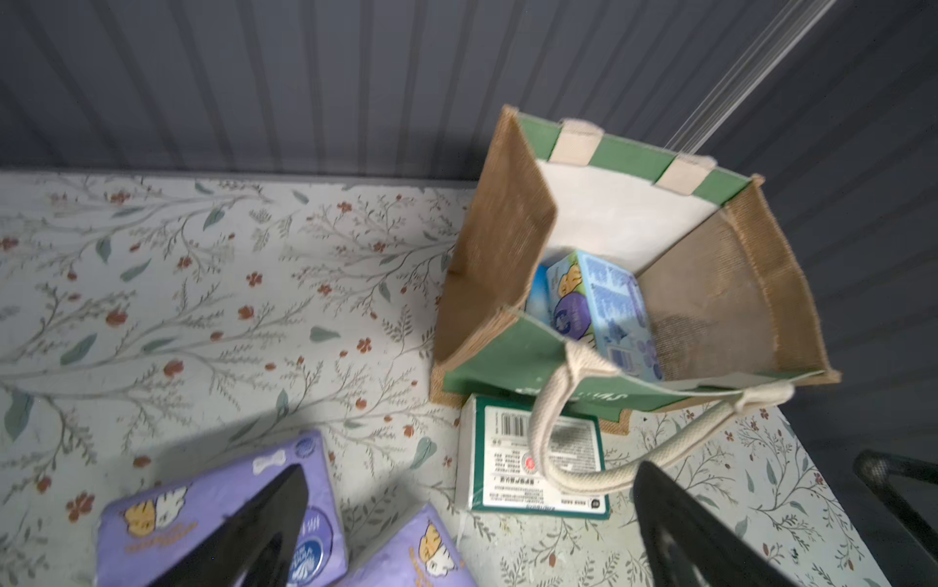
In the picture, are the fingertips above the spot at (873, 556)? yes
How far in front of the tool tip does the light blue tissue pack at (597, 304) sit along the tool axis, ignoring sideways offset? 8.8 inches
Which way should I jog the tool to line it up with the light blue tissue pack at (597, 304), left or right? right
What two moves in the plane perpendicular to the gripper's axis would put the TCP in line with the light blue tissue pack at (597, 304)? right 5.0 inches, then down 2.7 inches
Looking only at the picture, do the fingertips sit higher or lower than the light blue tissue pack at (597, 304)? lower
